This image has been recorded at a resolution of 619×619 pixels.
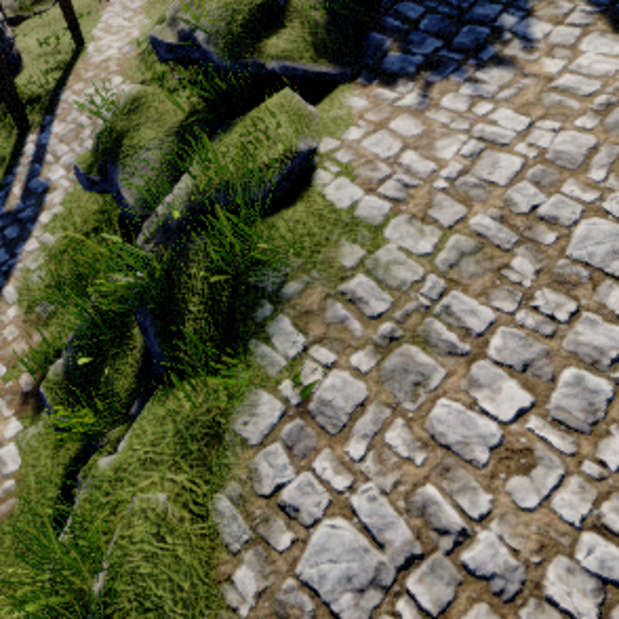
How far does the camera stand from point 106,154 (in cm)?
787

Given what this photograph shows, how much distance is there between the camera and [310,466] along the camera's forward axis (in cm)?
462

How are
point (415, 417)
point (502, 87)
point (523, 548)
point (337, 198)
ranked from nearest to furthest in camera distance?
1. point (523, 548)
2. point (415, 417)
3. point (337, 198)
4. point (502, 87)

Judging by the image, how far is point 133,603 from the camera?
13.9 ft

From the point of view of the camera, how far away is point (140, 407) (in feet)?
18.5

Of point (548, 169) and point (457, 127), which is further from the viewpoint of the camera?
point (457, 127)

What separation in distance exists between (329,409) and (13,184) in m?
8.28

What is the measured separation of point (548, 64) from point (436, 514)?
420 cm

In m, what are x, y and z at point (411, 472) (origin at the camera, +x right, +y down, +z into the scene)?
(0.60, 0.95, 4.50)

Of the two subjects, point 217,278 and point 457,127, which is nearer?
point 217,278

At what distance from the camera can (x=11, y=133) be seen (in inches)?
462

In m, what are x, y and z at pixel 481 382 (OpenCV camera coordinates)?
(1.10, 0.43, 4.72)

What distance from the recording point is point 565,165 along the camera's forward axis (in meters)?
5.47

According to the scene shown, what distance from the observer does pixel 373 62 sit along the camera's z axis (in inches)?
273

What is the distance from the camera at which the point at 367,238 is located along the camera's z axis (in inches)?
213

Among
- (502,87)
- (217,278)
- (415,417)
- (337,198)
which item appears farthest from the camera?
(502,87)

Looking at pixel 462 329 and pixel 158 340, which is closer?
pixel 462 329

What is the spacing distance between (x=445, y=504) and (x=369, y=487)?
17.6 inches

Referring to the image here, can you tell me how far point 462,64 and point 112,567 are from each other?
5270 mm

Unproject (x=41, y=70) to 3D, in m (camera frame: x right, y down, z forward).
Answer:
(-5.27, -4.66, 12.16)

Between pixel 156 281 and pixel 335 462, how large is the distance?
2.05 m

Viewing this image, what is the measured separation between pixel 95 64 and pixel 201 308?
9.41 metres

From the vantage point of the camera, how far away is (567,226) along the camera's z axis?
5.17 m
